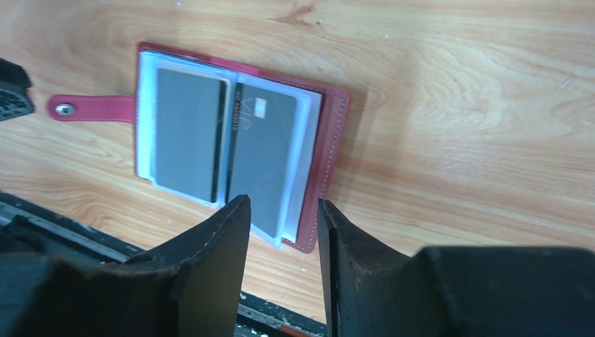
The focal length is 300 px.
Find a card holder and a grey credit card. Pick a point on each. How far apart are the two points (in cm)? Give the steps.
Card holder: at (116, 108), depth ≈ 22.1 cm
Grey credit card: at (265, 111), depth ≈ 17.8 cm
Gap across the image ≈ 11.5 cm
Depth gap = 22.1 − 17.8 = 4.3 cm
Straight-line distance = √(gap across the image² + depth gap²) = √(11.5² + 4.3²) = 12.3 cm
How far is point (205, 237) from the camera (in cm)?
9.2
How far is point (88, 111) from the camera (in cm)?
21.4
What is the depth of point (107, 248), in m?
0.296
